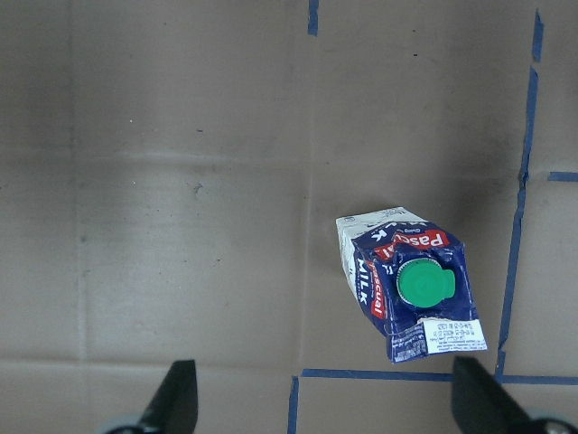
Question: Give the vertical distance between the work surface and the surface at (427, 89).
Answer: Measured up from the work surface, the surface at (427, 89) is at 0.0 inches.

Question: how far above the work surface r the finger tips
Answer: The fingertips are 12.1 inches off the work surface.

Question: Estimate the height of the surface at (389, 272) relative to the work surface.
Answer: Relative to the work surface, the height of the surface at (389, 272) is 7.2 inches.

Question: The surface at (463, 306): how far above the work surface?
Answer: Measured up from the work surface, the surface at (463, 306) is at 7.5 inches.

